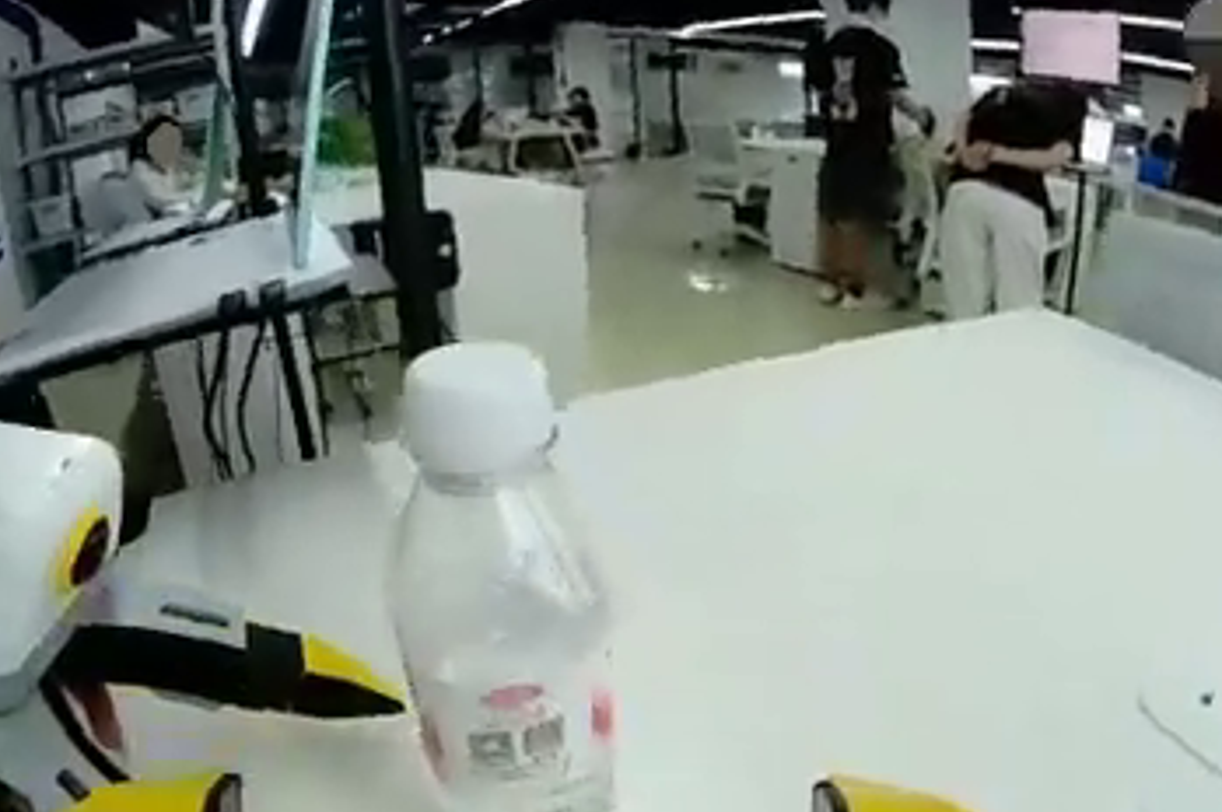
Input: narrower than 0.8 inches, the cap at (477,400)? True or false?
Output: False.
